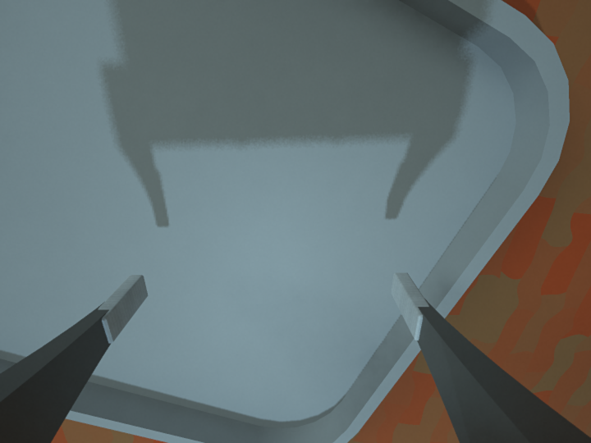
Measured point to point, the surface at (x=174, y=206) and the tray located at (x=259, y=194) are 39 mm apart.
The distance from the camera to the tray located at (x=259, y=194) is 134 mm.
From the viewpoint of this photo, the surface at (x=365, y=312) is 161 mm away.
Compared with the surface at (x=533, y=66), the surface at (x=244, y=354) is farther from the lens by 65 mm.
